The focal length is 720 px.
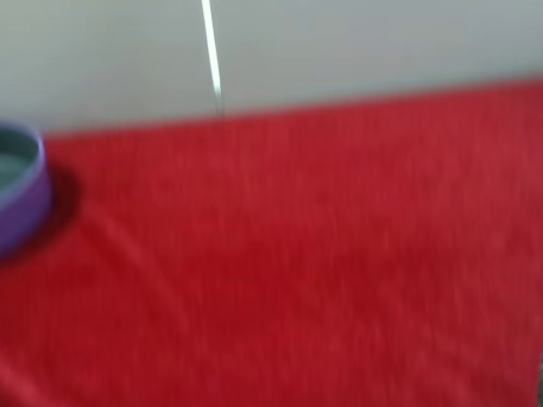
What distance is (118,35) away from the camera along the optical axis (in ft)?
1.915

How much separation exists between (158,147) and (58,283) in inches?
6.42

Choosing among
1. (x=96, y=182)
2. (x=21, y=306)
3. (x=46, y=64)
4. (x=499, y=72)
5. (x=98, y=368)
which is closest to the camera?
(x=98, y=368)

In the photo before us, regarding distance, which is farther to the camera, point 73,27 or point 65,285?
point 73,27

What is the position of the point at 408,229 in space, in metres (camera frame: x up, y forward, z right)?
(-0.017, 0.476, 0.088)

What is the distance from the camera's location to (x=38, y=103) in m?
0.613

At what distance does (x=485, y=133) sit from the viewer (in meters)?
0.562

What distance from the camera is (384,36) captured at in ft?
1.990

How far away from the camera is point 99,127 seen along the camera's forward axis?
2.070 ft

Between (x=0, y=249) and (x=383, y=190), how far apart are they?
0.265 m

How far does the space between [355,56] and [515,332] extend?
11.63 inches

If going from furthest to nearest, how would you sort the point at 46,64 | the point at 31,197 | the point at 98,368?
the point at 46,64, the point at 31,197, the point at 98,368

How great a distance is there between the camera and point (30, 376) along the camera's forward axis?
1.296ft

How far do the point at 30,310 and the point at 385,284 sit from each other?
21.4 cm

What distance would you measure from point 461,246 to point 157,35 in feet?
0.974

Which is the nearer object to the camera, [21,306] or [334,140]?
[21,306]

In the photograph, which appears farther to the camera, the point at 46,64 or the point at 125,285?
the point at 46,64

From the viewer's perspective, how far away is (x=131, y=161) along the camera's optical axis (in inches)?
22.28

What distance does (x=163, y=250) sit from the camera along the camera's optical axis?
47.4 cm

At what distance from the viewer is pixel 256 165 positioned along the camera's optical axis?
550 mm

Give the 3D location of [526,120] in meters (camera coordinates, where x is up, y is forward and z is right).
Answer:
(0.065, 0.574, 0.198)

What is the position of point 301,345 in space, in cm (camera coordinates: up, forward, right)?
(-7.8, 40.1, 1.6)

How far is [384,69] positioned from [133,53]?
0.701 feet
